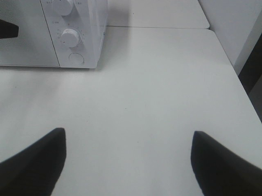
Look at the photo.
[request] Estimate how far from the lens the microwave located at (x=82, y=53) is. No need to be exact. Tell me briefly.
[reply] Maybe 0.49 m.
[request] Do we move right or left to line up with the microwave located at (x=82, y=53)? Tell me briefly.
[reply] Left, as far as I can tell.
